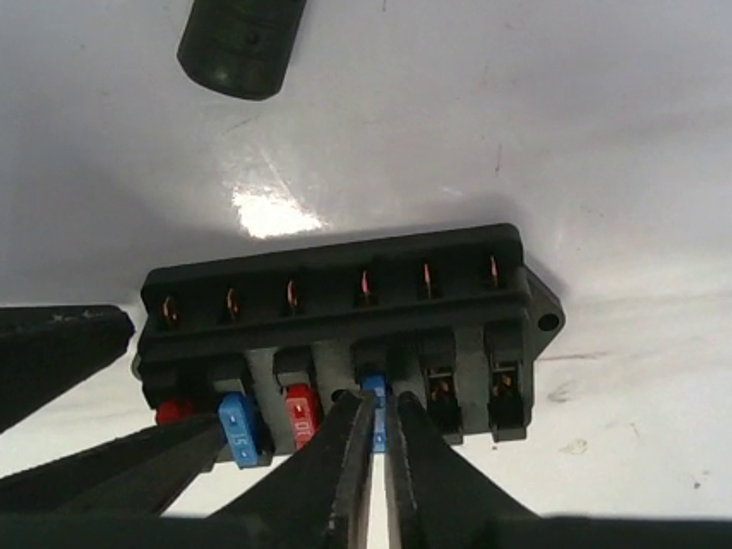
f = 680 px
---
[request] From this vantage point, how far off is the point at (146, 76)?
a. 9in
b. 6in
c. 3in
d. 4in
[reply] b.
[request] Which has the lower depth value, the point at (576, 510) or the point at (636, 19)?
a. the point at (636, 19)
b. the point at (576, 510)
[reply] a.
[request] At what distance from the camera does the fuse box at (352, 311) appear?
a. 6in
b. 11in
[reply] a.
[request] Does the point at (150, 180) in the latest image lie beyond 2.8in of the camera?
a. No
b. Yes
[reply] b.
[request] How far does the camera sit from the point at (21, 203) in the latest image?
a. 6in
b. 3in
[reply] a.
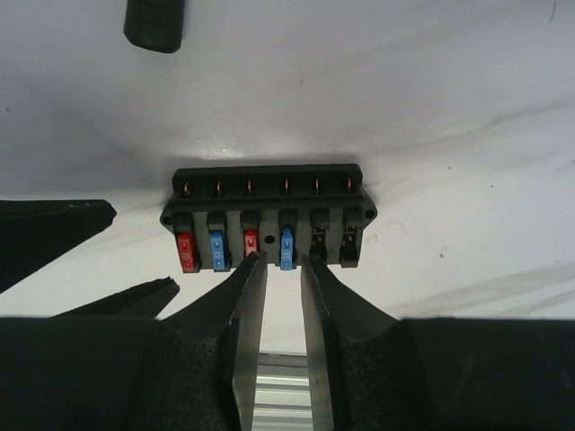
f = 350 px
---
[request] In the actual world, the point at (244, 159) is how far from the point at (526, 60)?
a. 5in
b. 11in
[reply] a.
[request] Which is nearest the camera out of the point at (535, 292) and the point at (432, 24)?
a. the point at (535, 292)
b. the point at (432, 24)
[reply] b.
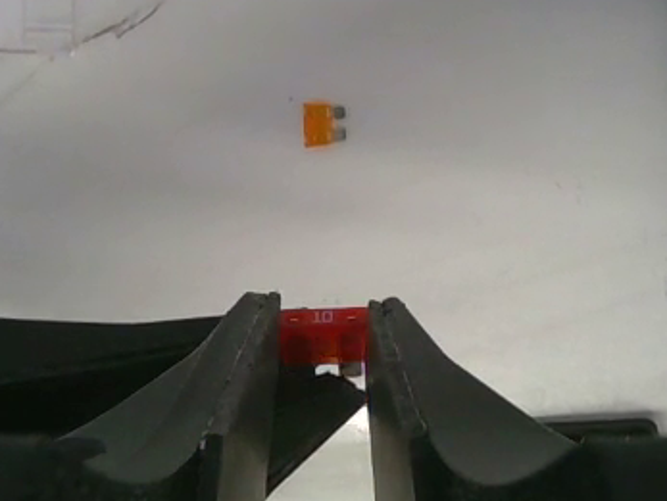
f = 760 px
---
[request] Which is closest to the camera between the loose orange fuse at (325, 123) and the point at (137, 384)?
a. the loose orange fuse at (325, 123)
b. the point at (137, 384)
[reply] b.
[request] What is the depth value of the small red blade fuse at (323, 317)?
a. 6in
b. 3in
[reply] a.
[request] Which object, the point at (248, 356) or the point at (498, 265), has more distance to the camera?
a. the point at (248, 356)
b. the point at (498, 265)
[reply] b.
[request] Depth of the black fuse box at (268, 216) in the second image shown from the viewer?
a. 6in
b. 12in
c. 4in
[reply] a.
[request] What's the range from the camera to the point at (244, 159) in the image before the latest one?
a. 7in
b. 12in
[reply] a.
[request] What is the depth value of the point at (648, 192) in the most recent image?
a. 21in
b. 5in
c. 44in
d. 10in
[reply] d.
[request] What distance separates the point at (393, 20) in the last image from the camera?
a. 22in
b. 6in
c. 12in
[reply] c.
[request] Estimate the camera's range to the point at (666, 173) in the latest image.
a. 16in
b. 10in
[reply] b.
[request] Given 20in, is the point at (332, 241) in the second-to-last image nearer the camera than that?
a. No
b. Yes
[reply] b.
